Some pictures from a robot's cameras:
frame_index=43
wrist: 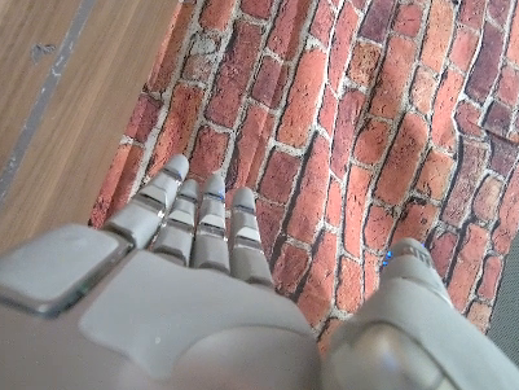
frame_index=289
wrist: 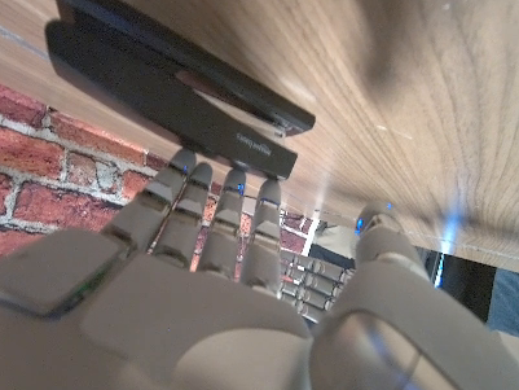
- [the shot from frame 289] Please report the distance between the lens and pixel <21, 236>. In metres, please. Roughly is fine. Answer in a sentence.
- From the look of it, pixel <21, 236> is 0.43 m from the camera.
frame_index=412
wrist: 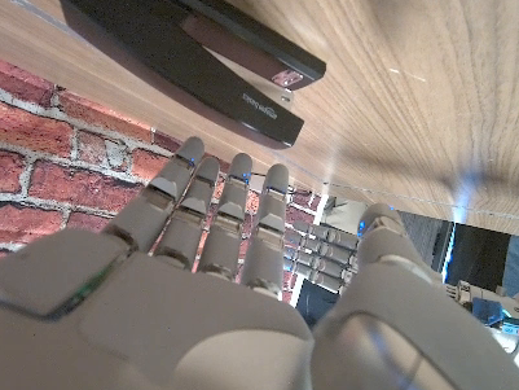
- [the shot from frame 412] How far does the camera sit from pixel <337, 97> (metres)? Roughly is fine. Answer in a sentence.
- Along the camera's viewing axis, pixel <337, 97> is 0.25 m out.
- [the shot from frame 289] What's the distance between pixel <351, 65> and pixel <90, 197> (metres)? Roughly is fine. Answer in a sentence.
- In the real scene, pixel <351, 65> and pixel <90, 197> are separated by 0.52 m, point to point.
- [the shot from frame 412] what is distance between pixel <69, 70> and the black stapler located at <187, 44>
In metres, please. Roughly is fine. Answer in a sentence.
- Pixel <69, 70> and the black stapler located at <187, 44> are 0.31 m apart.
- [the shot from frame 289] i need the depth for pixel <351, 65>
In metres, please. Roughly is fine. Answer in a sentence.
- Pixel <351, 65> lies at roughly 0.14 m from the camera.
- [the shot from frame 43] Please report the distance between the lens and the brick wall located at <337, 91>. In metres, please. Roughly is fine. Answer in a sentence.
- The estimated depth of the brick wall located at <337, 91> from the camera is 0.63 m.
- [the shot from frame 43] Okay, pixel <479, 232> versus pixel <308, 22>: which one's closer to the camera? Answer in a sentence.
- Between pixel <479, 232> and pixel <308, 22>, the lens is nearest to pixel <308, 22>.
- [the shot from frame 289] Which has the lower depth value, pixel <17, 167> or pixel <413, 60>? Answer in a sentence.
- When pixel <17, 167> and pixel <413, 60> are compared by distance to the camera, the closer is pixel <413, 60>.
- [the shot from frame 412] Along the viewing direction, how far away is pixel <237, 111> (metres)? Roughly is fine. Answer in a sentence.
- Pixel <237, 111> sits 0.18 m from the camera.
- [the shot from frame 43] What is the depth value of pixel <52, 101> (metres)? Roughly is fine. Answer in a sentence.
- Seen from the camera, pixel <52, 101> lies at a depth of 0.25 m.
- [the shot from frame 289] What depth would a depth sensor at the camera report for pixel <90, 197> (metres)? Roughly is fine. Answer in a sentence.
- The depth of pixel <90, 197> is 0.51 m.
